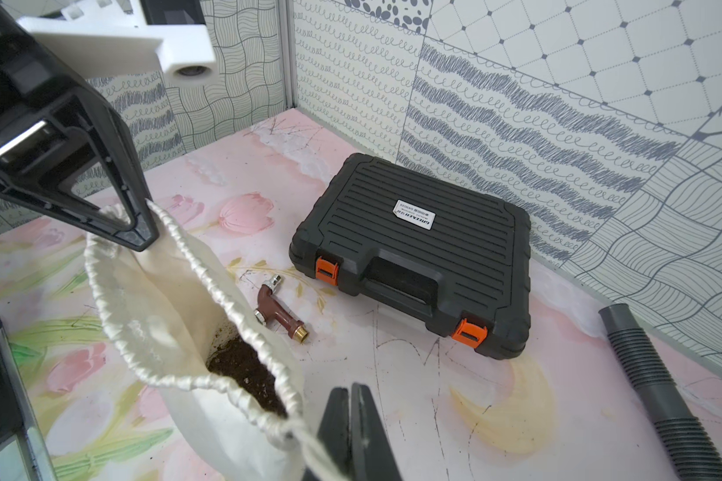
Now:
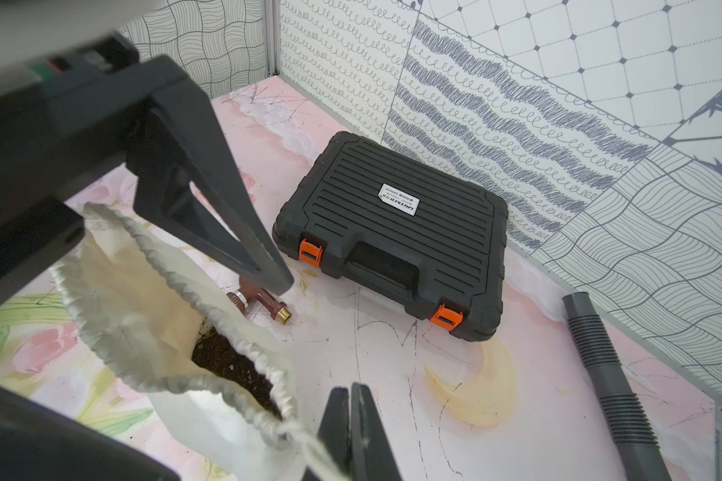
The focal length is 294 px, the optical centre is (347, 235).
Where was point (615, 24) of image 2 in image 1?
[623, 25]
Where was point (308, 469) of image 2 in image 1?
on the gripper
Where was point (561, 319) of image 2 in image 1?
[599, 335]
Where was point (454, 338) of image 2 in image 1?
[480, 356]
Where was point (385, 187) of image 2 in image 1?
[400, 203]
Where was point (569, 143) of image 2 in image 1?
[588, 147]
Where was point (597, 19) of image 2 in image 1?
[603, 22]
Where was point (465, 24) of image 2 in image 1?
[470, 42]
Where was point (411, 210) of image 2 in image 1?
[427, 225]
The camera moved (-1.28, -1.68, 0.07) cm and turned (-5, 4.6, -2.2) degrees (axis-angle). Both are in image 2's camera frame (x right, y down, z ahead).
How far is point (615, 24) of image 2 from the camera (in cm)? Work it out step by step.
Match in image 1: (623, 25)
Lens distortion: small, but non-square pixels can throw off triangulation
Depth by eye: about 37.6 cm
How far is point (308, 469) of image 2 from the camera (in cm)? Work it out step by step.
Match in image 1: it moves with the camera, so can't triangulate
Depth by eye: about 6.3 cm
